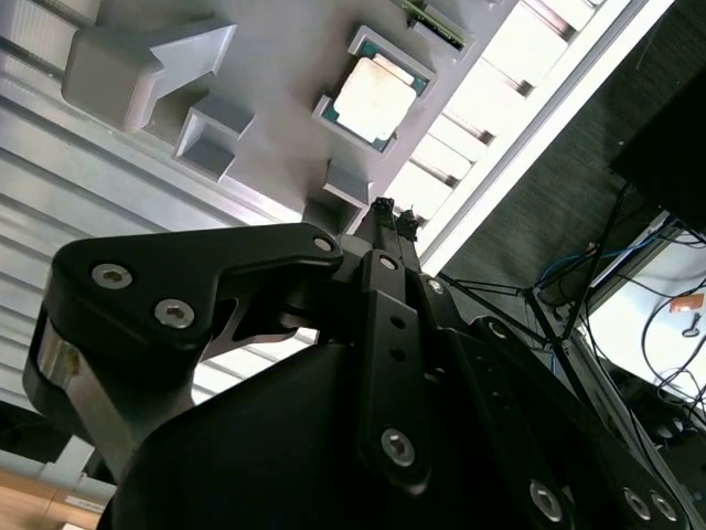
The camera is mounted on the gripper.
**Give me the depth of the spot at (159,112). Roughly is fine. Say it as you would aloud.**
Thirty centimetres

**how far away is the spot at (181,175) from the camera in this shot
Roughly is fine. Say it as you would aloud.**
Thirty-three centimetres

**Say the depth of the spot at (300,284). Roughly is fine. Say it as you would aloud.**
Eleven centimetres

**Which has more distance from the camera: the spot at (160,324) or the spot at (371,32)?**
The spot at (371,32)

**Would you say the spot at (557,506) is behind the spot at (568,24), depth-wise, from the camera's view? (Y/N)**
N

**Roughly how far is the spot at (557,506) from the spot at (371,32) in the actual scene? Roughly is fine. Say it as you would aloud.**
Twenty-six centimetres

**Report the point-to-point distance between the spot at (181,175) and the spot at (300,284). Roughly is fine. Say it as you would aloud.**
Twenty-six centimetres

